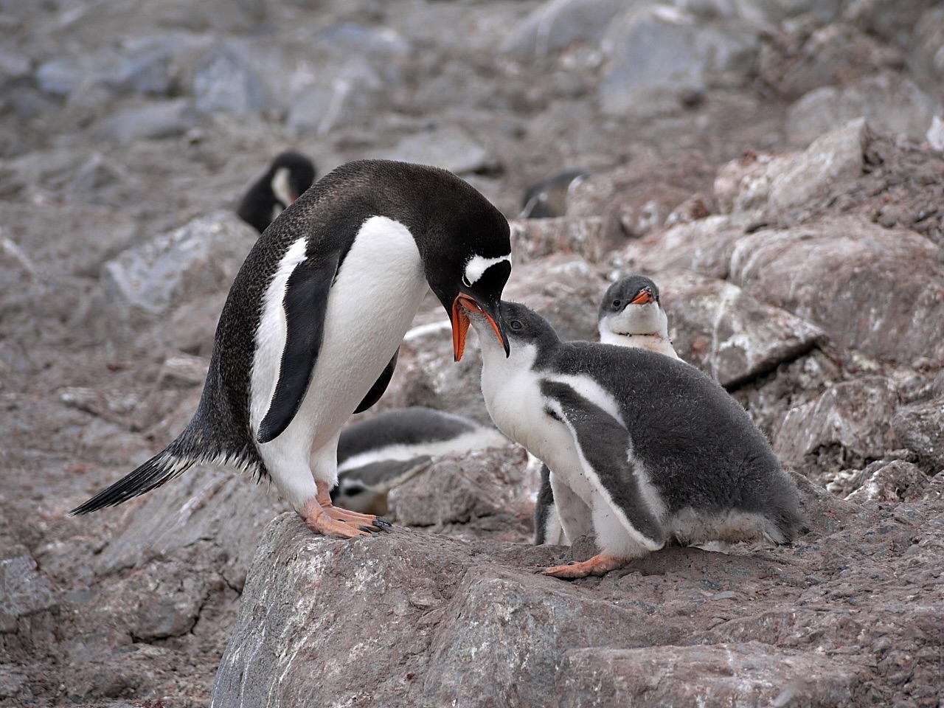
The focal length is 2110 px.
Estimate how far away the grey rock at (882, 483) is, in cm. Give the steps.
Edge pixels: (845, 499), (929, 479)
Actual size: about 32.2 cm
Size in the image = sqrt((929 - 845)^2 + (499 - 479)^2) = 86 px
Distance from the camera = focal length * actual size / size in the image = 2110 * 32.2 / 86 = 790.0 cm
